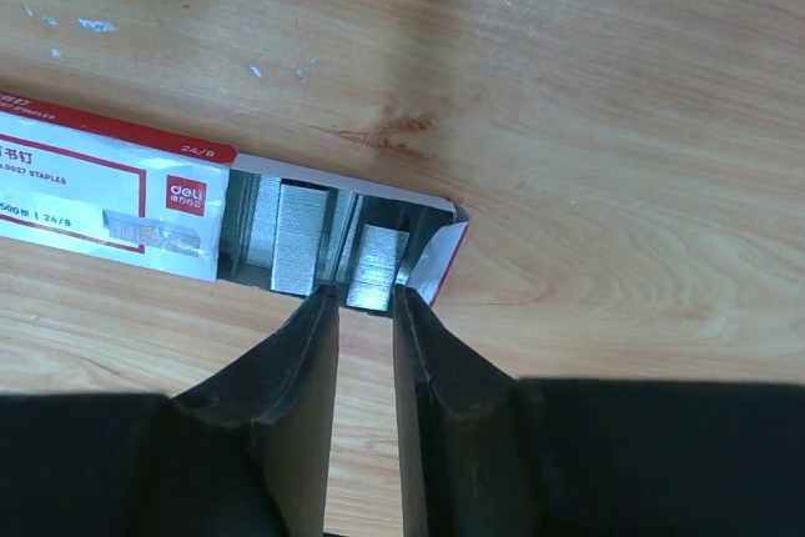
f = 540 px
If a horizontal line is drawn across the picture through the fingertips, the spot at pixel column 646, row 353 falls below it.
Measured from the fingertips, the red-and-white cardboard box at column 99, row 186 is 7.0 cm away.
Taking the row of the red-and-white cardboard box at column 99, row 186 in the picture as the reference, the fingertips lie below it.
